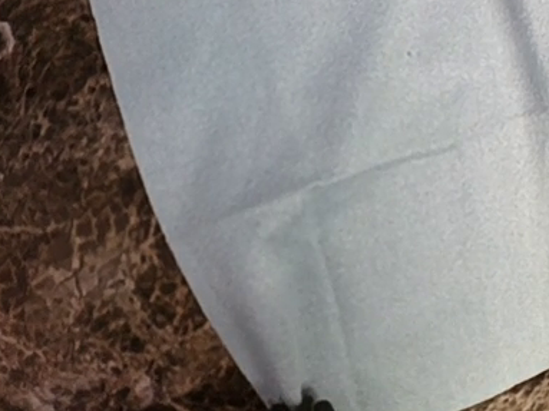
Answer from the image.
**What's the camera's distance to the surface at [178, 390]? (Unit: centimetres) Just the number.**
9.5

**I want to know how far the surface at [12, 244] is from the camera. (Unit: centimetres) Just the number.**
8.7

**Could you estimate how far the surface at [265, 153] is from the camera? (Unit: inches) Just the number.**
3.5

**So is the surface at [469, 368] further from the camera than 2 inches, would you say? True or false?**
true

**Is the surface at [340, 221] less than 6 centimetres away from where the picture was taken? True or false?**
false

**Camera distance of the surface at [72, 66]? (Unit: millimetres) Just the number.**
82

